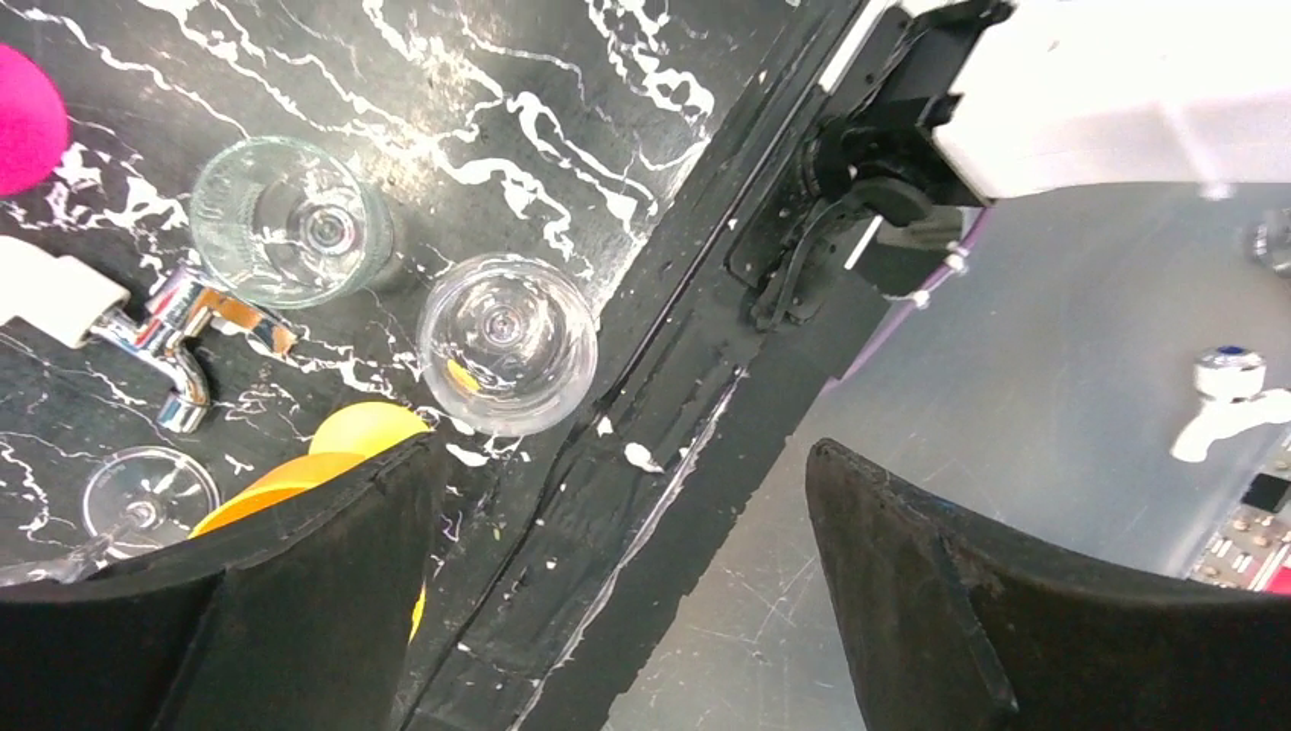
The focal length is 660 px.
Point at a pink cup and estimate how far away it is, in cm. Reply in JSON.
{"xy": [34, 113], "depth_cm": 32.4}
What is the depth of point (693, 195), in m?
0.408
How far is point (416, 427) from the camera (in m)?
0.392
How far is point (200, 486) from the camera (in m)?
0.371
